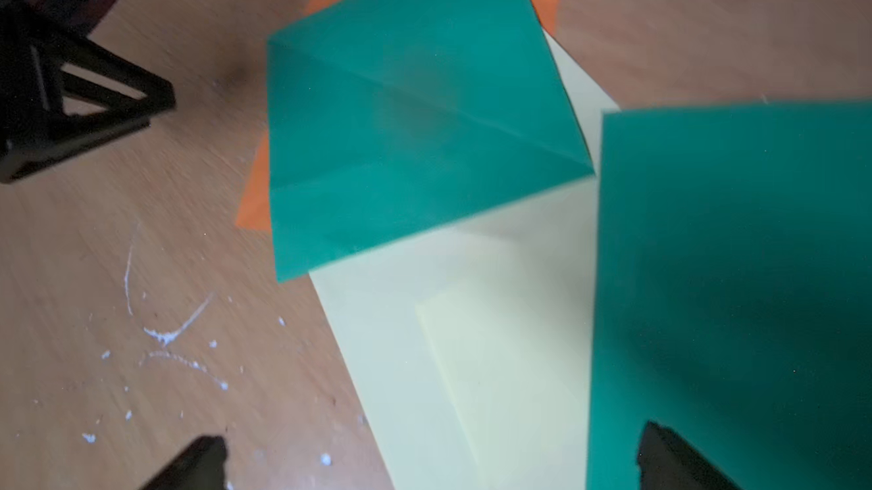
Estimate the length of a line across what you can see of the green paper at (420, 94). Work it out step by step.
Real size ~ 18.8 cm
Opposite edges: (270, 147), (548, 49)
Size in the image = sqrt((548 - 270)**2 + (147 - 49)**2) = 295 px
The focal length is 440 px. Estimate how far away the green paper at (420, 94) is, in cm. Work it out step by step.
Depth = focal length * real size / size in the image = 440 * 18.8 / 295 = 28.0 cm
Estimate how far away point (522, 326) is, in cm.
20.8
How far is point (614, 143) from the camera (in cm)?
22.3
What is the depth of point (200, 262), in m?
0.29
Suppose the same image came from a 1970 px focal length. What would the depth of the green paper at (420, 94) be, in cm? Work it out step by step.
Depth = focal length * real size / size in the image = 1970 * 18.8 / 295 = 125.5 cm
